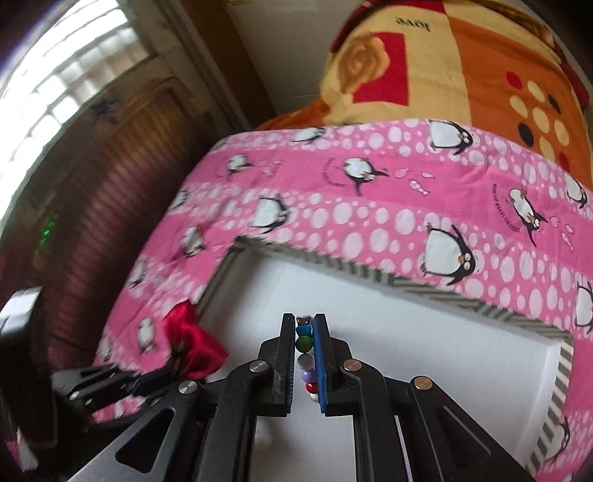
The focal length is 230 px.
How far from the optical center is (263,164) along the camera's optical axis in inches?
11.78

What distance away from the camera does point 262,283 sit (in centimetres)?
21.9

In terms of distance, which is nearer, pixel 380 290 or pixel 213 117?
pixel 380 290

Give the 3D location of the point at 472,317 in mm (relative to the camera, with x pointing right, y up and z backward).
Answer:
(134, -42, -136)

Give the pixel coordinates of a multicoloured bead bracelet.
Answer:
[304, 342]

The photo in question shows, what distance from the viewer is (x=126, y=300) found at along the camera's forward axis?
0.27 m

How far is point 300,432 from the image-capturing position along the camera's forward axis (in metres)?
0.14

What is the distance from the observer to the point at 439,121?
0.19m

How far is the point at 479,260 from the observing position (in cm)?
15.3

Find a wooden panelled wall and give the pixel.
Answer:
(103, 178)

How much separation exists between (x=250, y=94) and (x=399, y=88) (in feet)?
1.50

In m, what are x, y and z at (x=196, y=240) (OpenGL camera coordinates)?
(-0.136, 0.031, -0.284)

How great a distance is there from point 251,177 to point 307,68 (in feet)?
1.31

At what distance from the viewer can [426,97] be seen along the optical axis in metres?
0.20

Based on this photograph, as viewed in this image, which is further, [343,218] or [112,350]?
[112,350]

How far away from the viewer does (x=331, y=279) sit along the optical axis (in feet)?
0.65

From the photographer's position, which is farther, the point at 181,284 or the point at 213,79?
the point at 213,79

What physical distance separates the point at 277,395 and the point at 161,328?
0.781 ft

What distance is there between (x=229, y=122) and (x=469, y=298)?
2.136 feet
